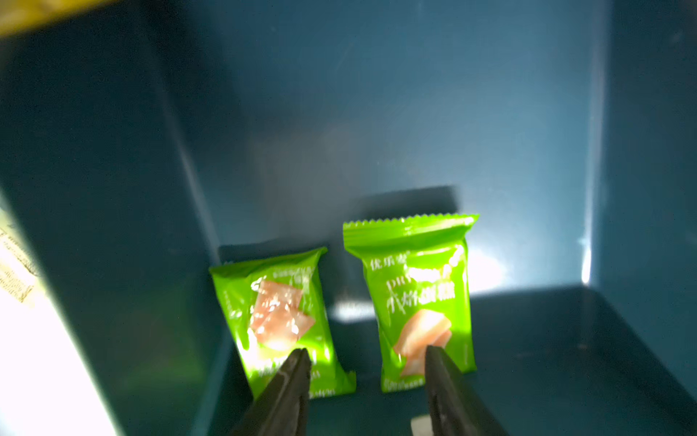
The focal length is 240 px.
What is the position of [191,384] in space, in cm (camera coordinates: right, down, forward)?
(-7.0, 6.4, 10.1)

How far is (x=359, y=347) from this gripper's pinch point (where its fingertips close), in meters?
0.04

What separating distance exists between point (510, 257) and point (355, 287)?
0.264ft

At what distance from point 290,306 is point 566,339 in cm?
15.0

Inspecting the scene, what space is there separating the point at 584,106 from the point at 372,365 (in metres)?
0.16

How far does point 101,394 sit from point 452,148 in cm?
14.6

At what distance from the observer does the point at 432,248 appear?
11.0cm

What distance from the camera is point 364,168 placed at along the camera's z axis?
0.374 ft

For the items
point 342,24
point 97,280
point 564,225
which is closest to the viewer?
point 97,280

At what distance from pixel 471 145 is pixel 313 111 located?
73 millimetres

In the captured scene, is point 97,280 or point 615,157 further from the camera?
point 615,157

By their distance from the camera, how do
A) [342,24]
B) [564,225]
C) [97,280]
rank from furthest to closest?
[564,225] > [342,24] > [97,280]

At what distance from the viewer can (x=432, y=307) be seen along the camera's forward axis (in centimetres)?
11.5

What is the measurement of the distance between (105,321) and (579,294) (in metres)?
0.20

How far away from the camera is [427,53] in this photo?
0.342 ft

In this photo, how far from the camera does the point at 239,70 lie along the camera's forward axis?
4.13 inches

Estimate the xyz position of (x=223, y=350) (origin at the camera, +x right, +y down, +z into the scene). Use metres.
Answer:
(-0.069, 0.062, 0.123)

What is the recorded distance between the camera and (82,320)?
6.6cm

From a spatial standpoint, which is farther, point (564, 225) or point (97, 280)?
point (564, 225)

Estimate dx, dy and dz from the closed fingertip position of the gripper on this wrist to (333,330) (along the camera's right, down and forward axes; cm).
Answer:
(-1.4, 0.6, 3.6)

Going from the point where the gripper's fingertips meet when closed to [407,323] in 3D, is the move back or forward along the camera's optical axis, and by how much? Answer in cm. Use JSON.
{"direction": "forward", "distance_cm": 2.2}

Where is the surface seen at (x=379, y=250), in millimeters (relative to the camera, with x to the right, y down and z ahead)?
(10, 14, 111)

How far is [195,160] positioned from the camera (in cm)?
11.2

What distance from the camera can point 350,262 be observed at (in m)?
0.12

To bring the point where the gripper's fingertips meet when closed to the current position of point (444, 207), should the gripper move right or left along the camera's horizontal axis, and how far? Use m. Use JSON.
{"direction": "right", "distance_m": 0.042}

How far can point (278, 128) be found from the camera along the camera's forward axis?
4.32 inches
